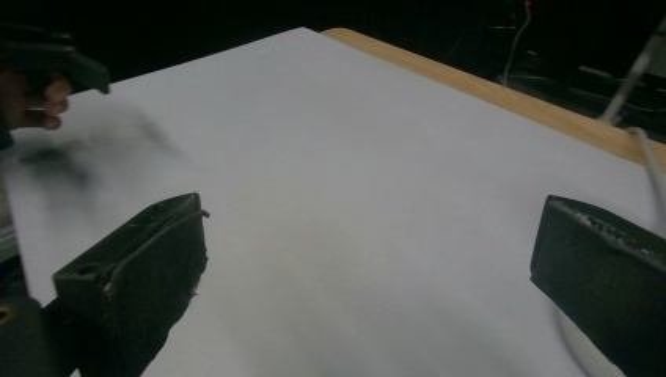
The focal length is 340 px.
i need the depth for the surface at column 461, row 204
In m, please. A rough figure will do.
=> 0.31
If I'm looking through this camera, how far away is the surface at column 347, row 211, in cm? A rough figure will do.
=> 31
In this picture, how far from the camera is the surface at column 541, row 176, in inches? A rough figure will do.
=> 13
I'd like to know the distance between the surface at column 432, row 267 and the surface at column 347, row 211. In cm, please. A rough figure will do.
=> 9
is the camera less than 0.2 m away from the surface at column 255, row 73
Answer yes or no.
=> no
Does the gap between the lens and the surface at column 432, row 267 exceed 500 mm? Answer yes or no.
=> no
